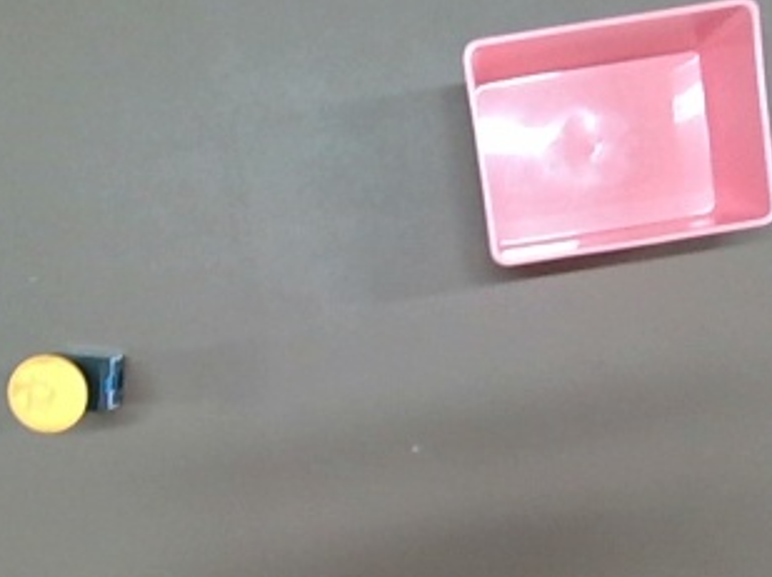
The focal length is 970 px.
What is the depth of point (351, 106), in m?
0.533
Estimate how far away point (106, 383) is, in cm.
51.2
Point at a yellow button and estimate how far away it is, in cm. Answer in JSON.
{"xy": [46, 390], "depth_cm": 46.8}
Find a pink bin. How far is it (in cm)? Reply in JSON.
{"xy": [623, 128], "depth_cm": 53.6}
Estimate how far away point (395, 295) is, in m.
0.549
